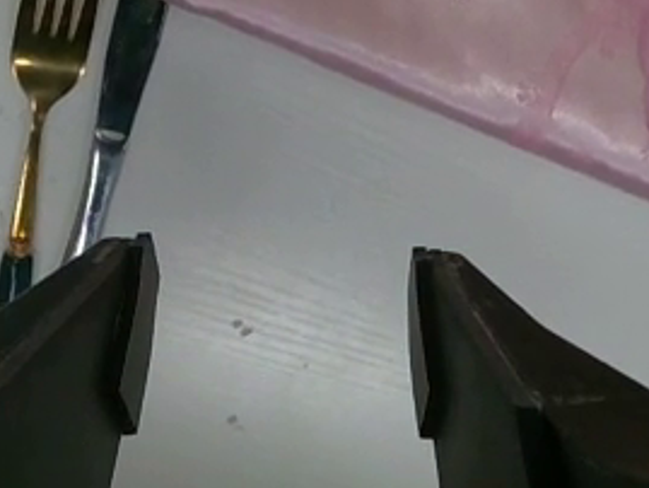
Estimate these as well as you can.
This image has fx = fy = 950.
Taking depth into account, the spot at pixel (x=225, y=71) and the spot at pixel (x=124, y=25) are 4 cm apart.
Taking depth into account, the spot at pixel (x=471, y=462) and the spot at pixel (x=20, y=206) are 24 cm apart.
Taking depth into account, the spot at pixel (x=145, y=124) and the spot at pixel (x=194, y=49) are 3 cm apart.
